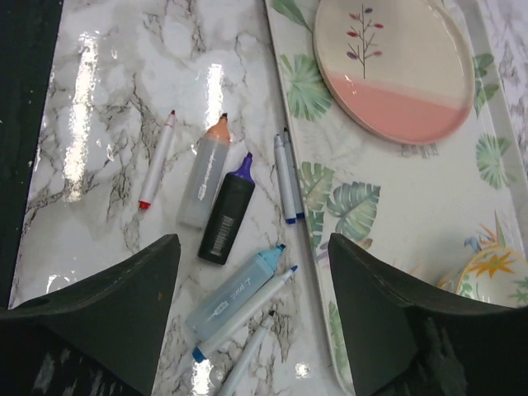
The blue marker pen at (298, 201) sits 29.8 centimeters from the camera.
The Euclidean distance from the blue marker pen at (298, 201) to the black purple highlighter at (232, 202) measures 6.5 centimeters.
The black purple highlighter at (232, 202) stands 1.7 centimeters high.
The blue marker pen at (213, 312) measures 2.2 centimeters across.
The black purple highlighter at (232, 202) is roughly 2.8 centimeters across.
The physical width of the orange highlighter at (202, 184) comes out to 2.4 centimeters.
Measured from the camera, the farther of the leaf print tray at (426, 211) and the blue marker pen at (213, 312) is the leaf print tray.
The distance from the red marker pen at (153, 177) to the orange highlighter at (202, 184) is 3.9 centimeters.
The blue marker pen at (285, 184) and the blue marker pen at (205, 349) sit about 15.3 centimeters from each other.
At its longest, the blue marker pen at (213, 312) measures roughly 9.9 centimeters.
